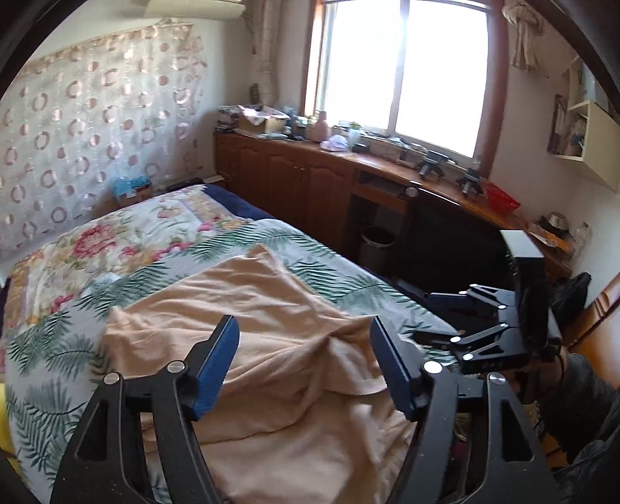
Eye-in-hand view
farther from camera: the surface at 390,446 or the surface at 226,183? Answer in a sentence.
Of the surface at 390,446 and the surface at 226,183, the camera is farther from the surface at 226,183.

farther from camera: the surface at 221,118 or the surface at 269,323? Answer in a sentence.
Of the surface at 221,118 and the surface at 269,323, the camera is farther from the surface at 221,118.

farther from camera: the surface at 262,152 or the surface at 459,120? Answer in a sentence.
Of the surface at 262,152 and the surface at 459,120, the camera is farther from the surface at 262,152.

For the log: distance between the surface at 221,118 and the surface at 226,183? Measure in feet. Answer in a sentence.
The distance of the surface at 221,118 from the surface at 226,183 is about 2.0 ft.

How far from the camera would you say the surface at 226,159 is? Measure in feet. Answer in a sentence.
From where the picture was taken, the surface at 226,159 is about 6.1 ft away.

